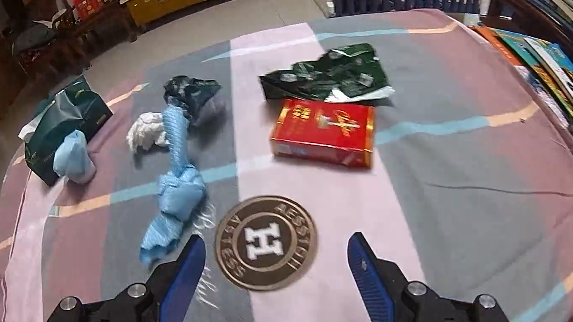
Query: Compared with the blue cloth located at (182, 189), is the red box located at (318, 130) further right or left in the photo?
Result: right
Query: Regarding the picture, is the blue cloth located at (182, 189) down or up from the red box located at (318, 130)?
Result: down
